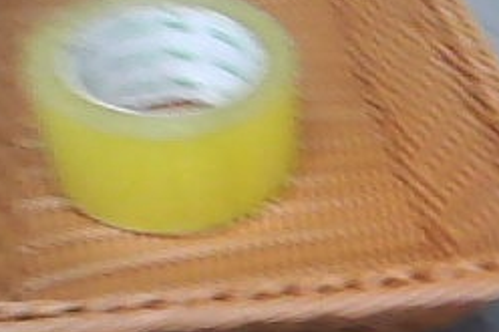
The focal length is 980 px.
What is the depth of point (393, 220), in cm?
42.7
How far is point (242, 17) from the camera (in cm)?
43.7
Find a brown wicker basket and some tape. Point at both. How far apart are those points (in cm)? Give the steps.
Brown wicker basket: at (431, 206), depth: about 42.7 cm
Tape: at (163, 85), depth: about 46.2 cm
Gap across the image: about 13.6 cm
Depth gap = 46.2 - 42.7 = 3.5 cm
Distance = sqrt(gap across the image^2 + depth gap^2) = sqrt(13.6^2 + 3.5^2) = 14.0 cm
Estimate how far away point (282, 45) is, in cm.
42.4
